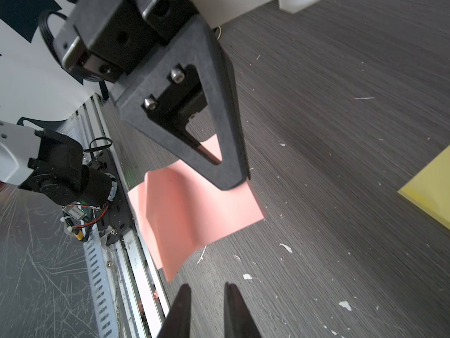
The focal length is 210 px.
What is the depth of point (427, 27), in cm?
27.3
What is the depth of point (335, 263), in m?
0.23
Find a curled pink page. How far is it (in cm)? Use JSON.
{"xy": [188, 214], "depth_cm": 12.6}
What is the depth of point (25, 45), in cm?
45.5
